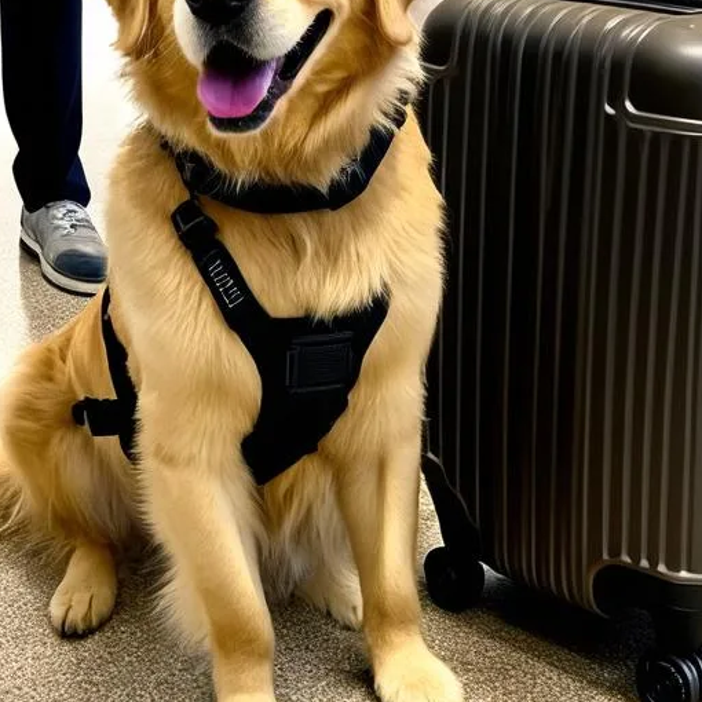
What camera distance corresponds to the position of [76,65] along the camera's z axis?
2.49m

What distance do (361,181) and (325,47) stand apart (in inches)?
5.7

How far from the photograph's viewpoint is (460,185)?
148 cm

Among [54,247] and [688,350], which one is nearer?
[688,350]

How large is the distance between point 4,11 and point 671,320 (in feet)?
5.19

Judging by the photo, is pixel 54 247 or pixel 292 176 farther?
pixel 54 247

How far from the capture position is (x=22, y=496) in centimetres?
172

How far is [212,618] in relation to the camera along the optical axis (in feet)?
4.60

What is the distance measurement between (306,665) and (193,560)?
0.24 m

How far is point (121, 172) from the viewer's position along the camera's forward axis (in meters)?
1.39

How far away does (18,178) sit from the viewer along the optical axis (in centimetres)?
266

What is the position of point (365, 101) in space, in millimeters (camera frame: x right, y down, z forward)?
(15, -251, 1320)

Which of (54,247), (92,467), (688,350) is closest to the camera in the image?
(688,350)

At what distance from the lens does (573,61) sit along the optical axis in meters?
1.27

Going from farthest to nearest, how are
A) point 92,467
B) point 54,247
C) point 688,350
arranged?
point 54,247 > point 92,467 > point 688,350

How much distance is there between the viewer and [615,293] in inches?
51.6

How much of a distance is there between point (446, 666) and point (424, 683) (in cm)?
6

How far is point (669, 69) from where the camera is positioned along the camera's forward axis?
46.6 inches

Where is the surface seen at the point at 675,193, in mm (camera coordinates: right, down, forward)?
(298, -145, 1219)

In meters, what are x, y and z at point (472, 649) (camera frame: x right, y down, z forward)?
(0.14, 0.34, 1.56)

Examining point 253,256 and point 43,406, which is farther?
point 43,406

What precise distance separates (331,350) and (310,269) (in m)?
0.08

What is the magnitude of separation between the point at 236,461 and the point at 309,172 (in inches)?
11.9
